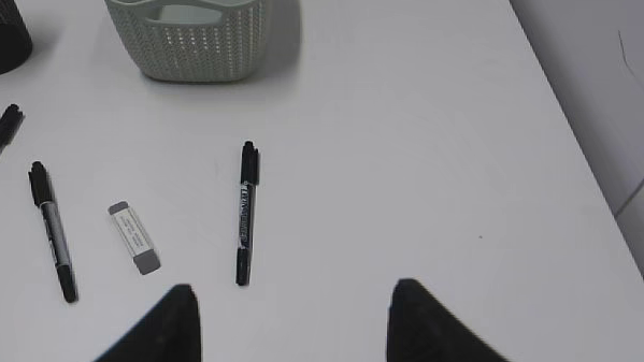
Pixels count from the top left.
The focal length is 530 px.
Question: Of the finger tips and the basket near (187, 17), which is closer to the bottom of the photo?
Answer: The finger tips.

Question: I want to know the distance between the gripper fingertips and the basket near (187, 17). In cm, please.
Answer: Roughly 40.8 centimeters.

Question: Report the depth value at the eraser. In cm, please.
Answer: Roughly 38.8 centimeters.

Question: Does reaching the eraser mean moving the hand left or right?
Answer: Left.

